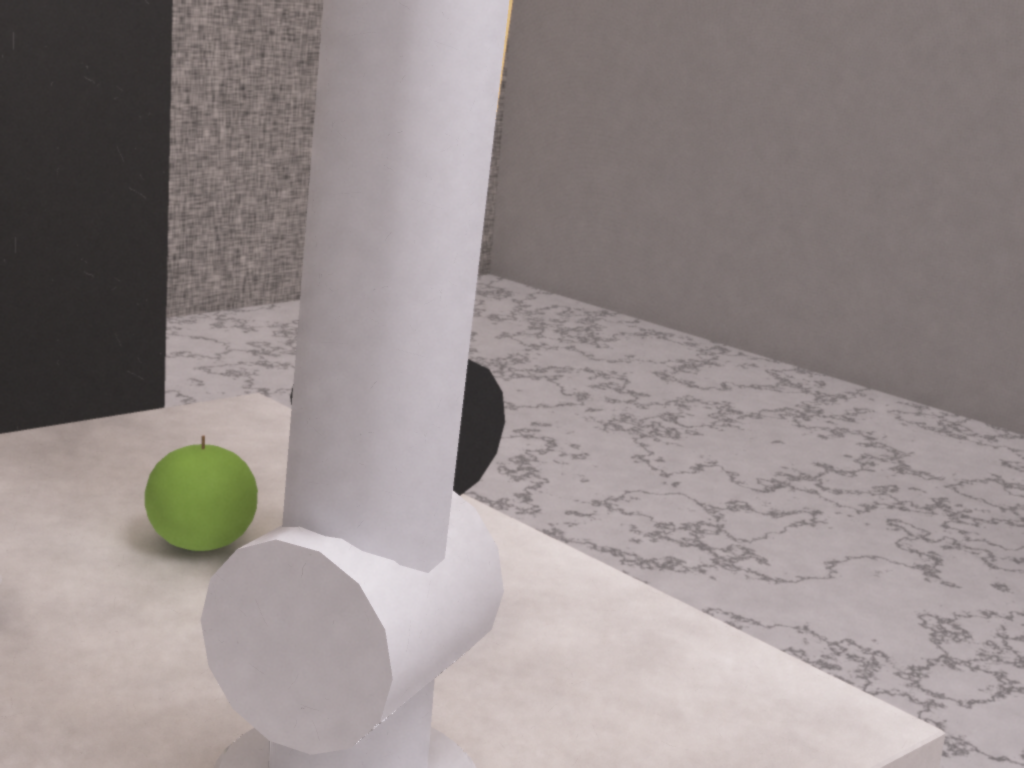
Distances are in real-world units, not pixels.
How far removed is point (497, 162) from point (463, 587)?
475.9cm

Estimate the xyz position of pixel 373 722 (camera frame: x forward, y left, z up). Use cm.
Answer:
(68.5, 6.4, -15.6)

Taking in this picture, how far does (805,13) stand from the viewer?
443.7 cm

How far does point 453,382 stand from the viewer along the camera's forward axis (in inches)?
27.17

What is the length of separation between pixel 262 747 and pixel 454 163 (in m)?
0.339

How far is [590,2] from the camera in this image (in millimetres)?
5006

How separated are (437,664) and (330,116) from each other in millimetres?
269

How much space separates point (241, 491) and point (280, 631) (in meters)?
0.401

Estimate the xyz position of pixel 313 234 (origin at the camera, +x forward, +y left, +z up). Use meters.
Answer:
(0.669, 0.089, 0.067)

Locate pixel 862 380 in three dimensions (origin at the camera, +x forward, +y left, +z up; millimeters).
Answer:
(4486, -1058, 11)

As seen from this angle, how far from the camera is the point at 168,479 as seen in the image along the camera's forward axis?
107.5cm

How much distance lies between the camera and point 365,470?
2.235 feet

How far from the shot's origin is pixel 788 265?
461.0 centimetres

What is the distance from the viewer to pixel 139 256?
1.589 metres

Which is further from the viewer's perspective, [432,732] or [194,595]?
[194,595]

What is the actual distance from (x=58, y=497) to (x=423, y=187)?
65.4 cm

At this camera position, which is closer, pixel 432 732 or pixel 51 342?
pixel 432 732

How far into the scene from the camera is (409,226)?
64.8 cm

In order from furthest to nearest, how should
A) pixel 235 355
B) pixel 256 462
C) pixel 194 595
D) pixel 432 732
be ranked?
pixel 235 355, pixel 256 462, pixel 194 595, pixel 432 732

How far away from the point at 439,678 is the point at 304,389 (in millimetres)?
327

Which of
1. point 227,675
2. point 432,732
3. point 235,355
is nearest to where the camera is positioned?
point 227,675

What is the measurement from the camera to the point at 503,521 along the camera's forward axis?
1218mm

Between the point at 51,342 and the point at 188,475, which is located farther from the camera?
the point at 51,342
